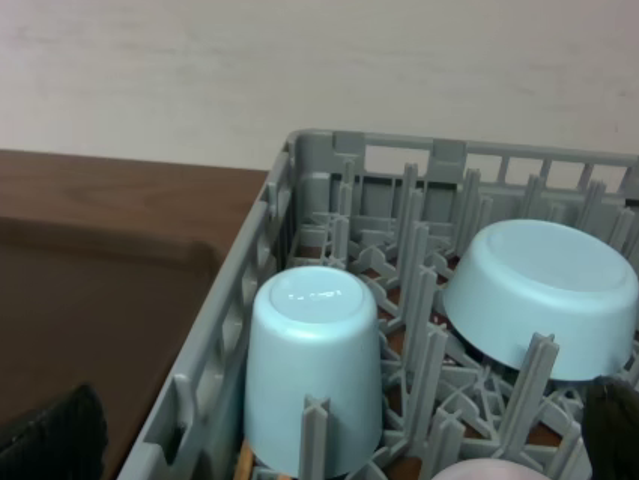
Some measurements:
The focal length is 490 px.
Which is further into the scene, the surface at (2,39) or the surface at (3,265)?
surface at (2,39)

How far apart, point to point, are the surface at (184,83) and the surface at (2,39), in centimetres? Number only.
22.2

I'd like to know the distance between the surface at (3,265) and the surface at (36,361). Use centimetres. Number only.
13.6

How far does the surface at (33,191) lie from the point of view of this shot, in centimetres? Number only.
54.7

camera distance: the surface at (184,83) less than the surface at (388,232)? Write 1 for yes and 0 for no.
0

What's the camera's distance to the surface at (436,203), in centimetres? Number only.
47.5

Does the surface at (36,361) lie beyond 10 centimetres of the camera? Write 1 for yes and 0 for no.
1

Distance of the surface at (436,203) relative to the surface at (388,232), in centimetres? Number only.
5.6

